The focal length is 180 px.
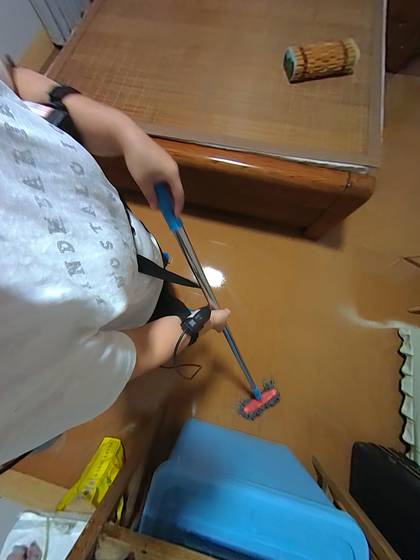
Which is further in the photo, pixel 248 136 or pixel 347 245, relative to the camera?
pixel 347 245

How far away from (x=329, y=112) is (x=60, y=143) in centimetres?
130.3

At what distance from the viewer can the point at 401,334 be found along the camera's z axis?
1095 millimetres

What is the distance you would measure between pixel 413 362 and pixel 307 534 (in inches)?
40.63

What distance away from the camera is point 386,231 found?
128.6cm

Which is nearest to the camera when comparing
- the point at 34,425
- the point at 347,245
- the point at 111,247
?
the point at 34,425

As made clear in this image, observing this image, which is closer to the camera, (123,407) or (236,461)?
(236,461)

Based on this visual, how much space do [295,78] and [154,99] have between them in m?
0.80

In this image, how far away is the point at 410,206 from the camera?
121.4 centimetres

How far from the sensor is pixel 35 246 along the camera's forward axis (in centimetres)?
16.1

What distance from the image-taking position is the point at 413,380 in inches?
39.81

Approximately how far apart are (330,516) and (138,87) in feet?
7.11

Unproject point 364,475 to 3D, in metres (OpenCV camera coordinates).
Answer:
(0.749, 0.949, 0.875)

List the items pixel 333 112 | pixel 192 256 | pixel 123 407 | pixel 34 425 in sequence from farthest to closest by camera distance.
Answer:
pixel 123 407, pixel 333 112, pixel 192 256, pixel 34 425

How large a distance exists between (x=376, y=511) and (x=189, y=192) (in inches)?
69.12

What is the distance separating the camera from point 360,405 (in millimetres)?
1105

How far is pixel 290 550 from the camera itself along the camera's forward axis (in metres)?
0.56

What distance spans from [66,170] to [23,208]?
0.06m

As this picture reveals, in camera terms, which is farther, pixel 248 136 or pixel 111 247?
pixel 248 136

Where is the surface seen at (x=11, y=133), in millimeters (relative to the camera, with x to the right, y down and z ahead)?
(-168, -124, 152)

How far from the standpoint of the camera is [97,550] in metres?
0.41

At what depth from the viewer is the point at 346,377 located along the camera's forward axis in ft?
3.94

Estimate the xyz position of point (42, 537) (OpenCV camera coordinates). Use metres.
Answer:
(-0.536, 0.820, 0.576)
